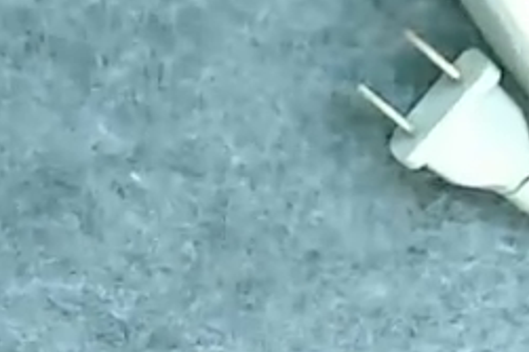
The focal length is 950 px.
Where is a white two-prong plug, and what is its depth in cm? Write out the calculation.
Position in the image: (464, 131)
Edge pixels: (428, 168), (517, 108)
Apparent size = √((517 − 428)² + (168 − 108)²) = 107 px
Real size ≈ 1.9 cm
Distance from the camera = focal length × real size / apparent size = 950 × 1.9 / 107 = 16.9 cm
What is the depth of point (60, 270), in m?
0.200
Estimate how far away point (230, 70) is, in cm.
18.5
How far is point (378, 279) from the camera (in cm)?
20.2
